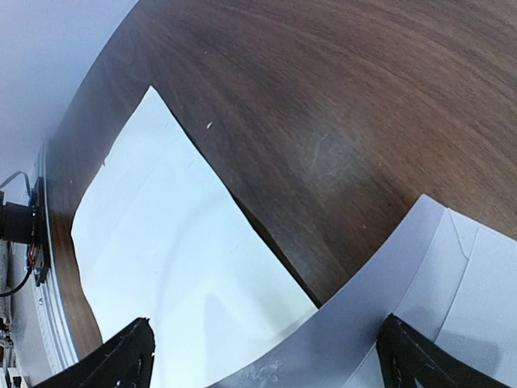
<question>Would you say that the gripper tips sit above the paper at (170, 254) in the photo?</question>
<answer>No.</answer>
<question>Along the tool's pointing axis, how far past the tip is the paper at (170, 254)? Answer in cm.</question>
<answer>Approx. 7cm.</answer>
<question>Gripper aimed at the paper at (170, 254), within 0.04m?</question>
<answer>no</answer>
